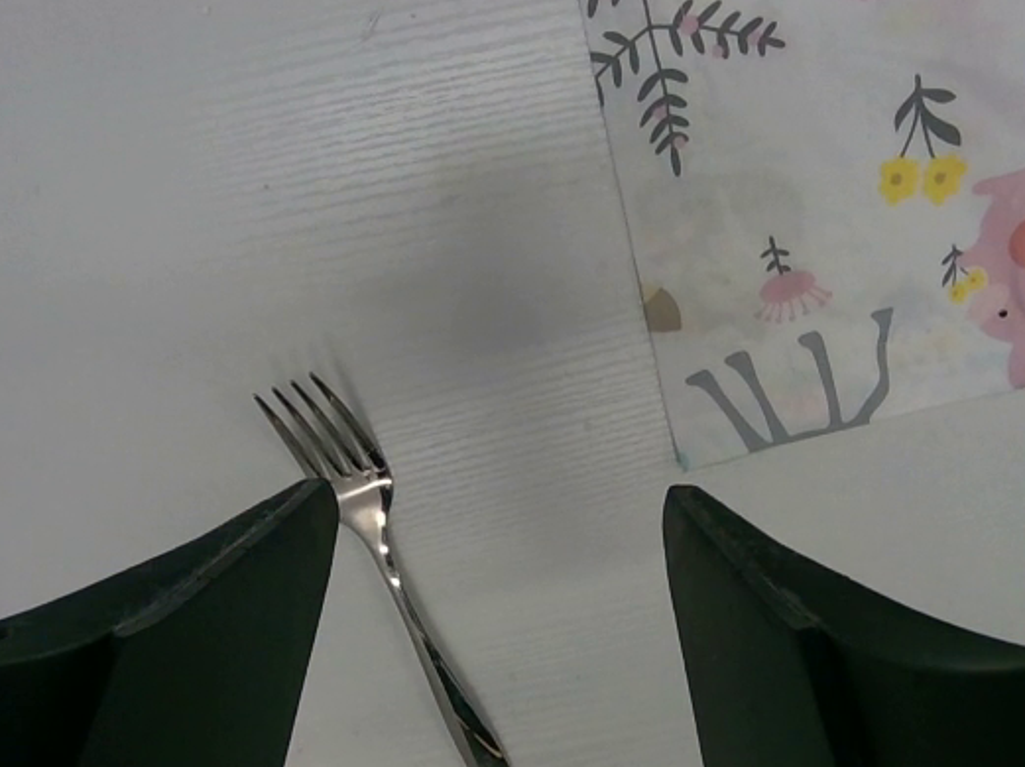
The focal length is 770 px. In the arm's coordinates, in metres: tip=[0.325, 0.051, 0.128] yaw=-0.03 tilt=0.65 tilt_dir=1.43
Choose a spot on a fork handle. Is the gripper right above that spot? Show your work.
Fork handle: pixel (477, 742)
Going straight down, the gripper lands at: (485, 382)
Gap right in the picture ≈ -0.005 m
Gap up in the picture ≈ -0.144 m
Picture right, in the arm's axes = (cos(yaw), sin(yaw)) = (cos(-0.03), sin(-0.03)) = (1.000, -0.030)
Picture up, in the arm's axes = (-sin(yaw), cos(yaw)) = (0.030, 1.000)
Move = gap right * picture right + gap up * picture up = -0.005 * (1.000, -0.030) + (-0.144) * (0.030, 1.000) = (-0.009, -0.144) m
Goal = tip + move = (0.325, 0.051) + (-0.009, -0.144) = (0.316, -0.093) m
Distance to move = sqrt((-0.009)^2 + (-0.144)^2) = 0.144 m
Lined up (within 0.02 m)? 0.144 >= 0.02, so no
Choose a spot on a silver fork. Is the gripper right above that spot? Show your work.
Silver fork: pixel (341, 453)
Going straight down, the gripper lands at: (485, 382)
Gap right in the picture ≈ -0.049 m
Gap up in the picture ≈ -0.024 m
Picture right, in the arm's axes = (cos(yaw), sin(yaw)) = (cos(-0.03), sin(-0.03)) = (1.000, -0.030)
Picture up, in the arm's axes = (-sin(yaw), cos(yaw)) = (0.030, 1.000)
Move = gap right * picture right + gap up * picture up = -0.049 * (1.000, -0.030) + (-0.024) * (0.030, 1.000) = (-0.050, -0.023) m
Goal = tip + move = (0.325, 0.051) + (-0.050, -0.023) = (0.275, 0.028) m
Distance to move = sqrt((-0.050)^2 + (-0.023)^2) = 0.055 m
Lined up (within 0.02 m)? 0.055 >= 0.02, so no
